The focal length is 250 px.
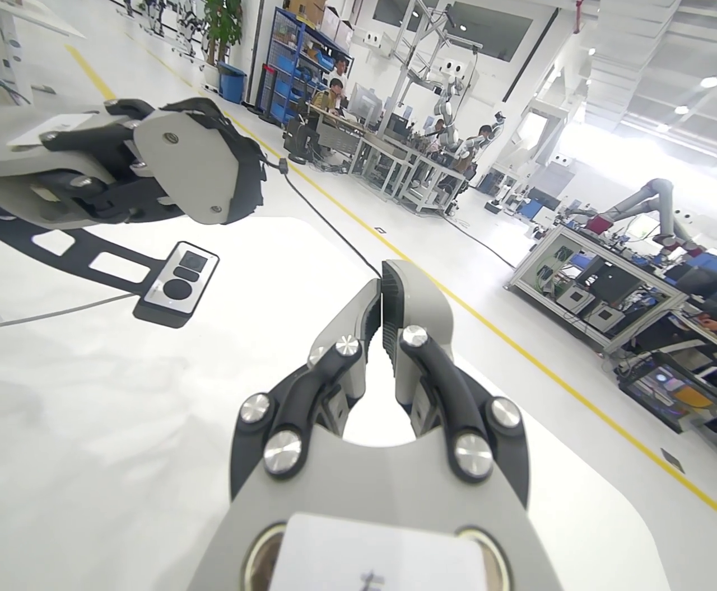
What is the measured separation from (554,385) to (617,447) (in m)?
0.440

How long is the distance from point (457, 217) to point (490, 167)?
2.006 meters

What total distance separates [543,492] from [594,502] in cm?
11.3

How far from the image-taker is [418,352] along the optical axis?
0.079 meters

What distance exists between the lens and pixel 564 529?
35.6 centimetres

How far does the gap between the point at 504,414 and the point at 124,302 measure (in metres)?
0.473

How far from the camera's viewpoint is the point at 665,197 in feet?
7.967

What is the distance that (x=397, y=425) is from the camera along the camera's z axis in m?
0.374

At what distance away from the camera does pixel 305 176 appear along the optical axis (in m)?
3.194

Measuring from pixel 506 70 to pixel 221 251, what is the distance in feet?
21.317

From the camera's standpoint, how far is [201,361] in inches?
12.86

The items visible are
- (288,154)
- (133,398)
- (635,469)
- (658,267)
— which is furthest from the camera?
(288,154)

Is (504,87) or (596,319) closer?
(596,319)

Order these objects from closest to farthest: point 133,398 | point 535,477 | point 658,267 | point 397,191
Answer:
point 133,398, point 535,477, point 658,267, point 397,191

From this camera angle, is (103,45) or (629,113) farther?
(629,113)

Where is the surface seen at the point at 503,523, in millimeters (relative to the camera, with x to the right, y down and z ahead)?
(24, 48, 49)

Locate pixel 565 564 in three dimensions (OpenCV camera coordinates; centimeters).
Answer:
(23.9, 37.1, 31.9)

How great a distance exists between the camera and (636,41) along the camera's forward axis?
135.32 inches

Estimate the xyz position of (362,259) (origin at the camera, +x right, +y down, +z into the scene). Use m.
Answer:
(-0.154, -0.145, 2.146)

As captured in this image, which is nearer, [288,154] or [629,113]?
[288,154]

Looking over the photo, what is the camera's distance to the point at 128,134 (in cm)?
11.9

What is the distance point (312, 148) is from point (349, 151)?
0.687 m

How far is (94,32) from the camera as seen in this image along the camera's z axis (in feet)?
11.271
